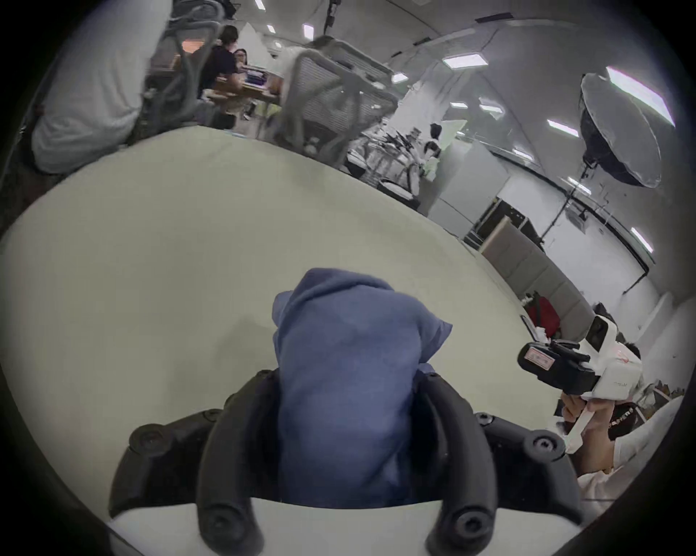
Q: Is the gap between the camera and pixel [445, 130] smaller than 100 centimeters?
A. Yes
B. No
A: B. No
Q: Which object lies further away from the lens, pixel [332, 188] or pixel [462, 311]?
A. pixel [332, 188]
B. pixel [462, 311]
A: A. pixel [332, 188]
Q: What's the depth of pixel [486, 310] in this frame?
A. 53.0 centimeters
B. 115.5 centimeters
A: A. 53.0 centimeters
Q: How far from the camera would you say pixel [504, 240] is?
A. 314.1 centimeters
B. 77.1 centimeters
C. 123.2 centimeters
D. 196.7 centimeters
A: C. 123.2 centimeters
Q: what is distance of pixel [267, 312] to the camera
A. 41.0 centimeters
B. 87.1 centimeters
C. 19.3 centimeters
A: C. 19.3 centimeters
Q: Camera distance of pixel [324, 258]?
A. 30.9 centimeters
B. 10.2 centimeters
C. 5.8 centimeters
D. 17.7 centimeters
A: A. 30.9 centimeters
